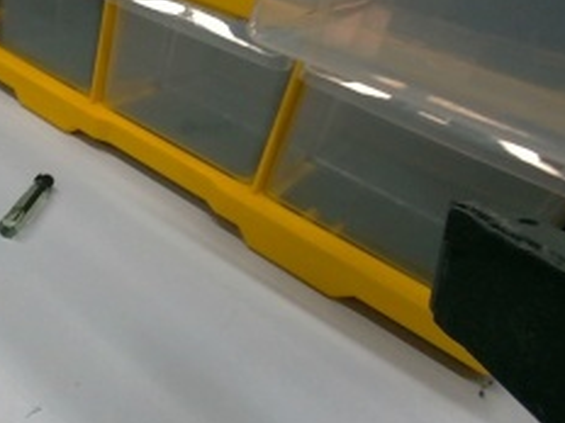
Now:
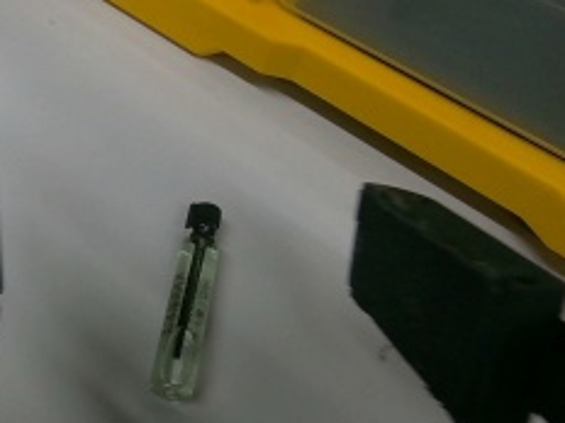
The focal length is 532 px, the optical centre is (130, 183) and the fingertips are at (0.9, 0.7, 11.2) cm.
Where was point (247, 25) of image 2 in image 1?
[86, 111]
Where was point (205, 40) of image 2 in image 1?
[69, 122]
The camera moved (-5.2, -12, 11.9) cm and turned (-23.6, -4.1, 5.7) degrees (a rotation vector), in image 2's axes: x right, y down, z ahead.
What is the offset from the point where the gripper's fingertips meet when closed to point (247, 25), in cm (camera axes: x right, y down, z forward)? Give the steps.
Same point in image 1: (86, 111)
Lens distortion: small
Without the rotation = (86, 111) rotated by (23.6, 4.1, -5.7) degrees = (101, -135)
Shift in y = -135 − 25 = -160 px
Pixels from centre = -135 − 183 = -318 px
Depth = (focal length × move down − pixels from centre × move ahead) / shift = (532 × (-12) − (-318) × 11.9) / (-160) = (-6384 − (-3784.2)) / (-160) = -2599.8 / (-160) = 16.2 cm
Right of the camera = (x − centre x) × depth / focal length = (247 − 130) × 16.2 / 532 = 3.6 cm
Down from the camera = (y − centre y) × depth / focal length = (25 − 183) × 16.2 / 532 = -4.8 cm
From the fingertips = (right, down, depth) − fingertips = (3.6, -4.8, 16.2) − (0.9, 0.7, 11.2) = (2.7, -5.5, 5.0) cm
Between the fingers? no
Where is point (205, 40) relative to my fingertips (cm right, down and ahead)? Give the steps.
Same point in image 1: (69, 122)
Lens distortion: small
Without the rotation = (69, 122) rotated by (23.6, 4.1, -5.7) degrees = (83, -118)
Shift in y = -118 − 40 = -158 px
Pixels from centre = -118 − 183 = -301 px
Depth = (focal length × move down − pixels from centre × move ahead) / shift = (532 × (-12) − (-301) × 11.9) / (-158) = (-6384 − (-3581.9)) / (-158) = -2802.1 / (-158) = 17.7 cm
Right of the camera = (x − centre x) × depth / focal length = (205 − 130) × 17.7 / 532 = 2.5 cm
Down from the camera = (y − centre y) × depth / focal length = (40 − 183) × 17.7 / 532 = -4.8 cm
From the fingertips = (right, down, depth) − fingertips = (2.5, -4.8, 17.7) − (0.9, 0.7, 11.2) = (1.6, -5.5, 6.5) cm
Between the fingers? no
